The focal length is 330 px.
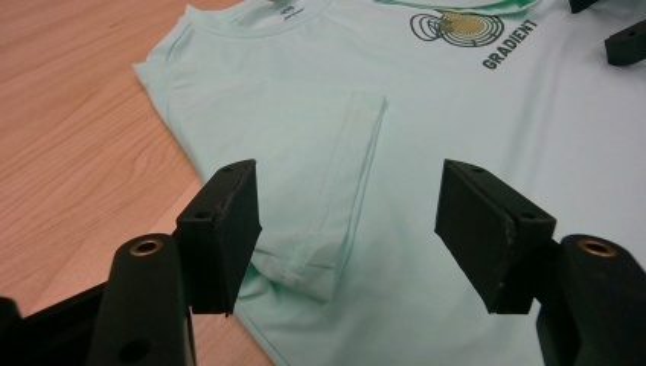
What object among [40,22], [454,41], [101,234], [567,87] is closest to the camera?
[101,234]

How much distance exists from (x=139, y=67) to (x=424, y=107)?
185mm

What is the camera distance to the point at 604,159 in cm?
17.5

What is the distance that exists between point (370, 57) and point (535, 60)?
0.360ft

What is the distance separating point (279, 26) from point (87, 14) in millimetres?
161

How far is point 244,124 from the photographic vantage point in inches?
7.66

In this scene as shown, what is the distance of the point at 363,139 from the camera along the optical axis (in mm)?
186

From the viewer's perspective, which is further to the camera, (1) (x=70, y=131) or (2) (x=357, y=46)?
(2) (x=357, y=46)

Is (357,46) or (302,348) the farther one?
(357,46)

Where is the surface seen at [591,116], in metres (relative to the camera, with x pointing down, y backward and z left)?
(-0.039, -0.191, -0.157)

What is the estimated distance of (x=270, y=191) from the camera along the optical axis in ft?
0.556

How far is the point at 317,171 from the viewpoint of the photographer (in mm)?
175

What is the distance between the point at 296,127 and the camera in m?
0.192

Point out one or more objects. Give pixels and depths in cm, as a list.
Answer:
- round gold-and-black logo (459, 25): 24.2 cm

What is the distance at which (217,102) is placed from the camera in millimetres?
205

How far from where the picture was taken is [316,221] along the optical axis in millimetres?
158

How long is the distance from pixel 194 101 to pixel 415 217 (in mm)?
148

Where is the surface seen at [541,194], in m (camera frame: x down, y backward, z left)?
(0.006, -0.164, -0.109)
